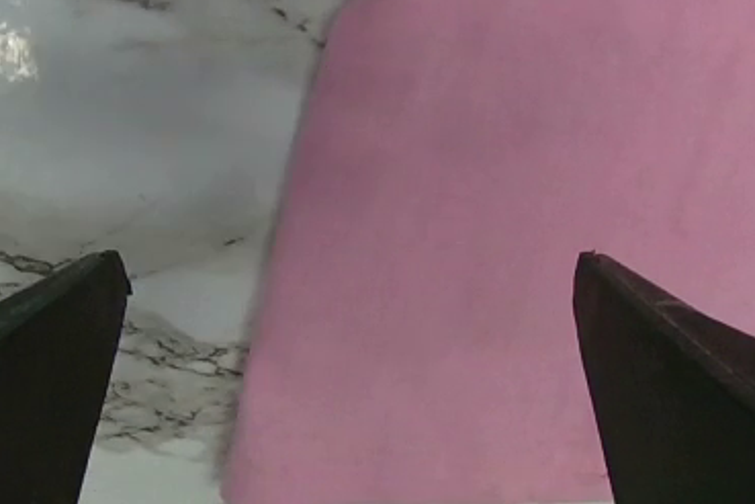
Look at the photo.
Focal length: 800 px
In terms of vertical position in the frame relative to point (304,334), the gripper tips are further up.
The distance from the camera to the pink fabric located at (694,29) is 208mm.
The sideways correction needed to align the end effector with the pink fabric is 88mm right.
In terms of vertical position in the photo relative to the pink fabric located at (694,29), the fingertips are further down.
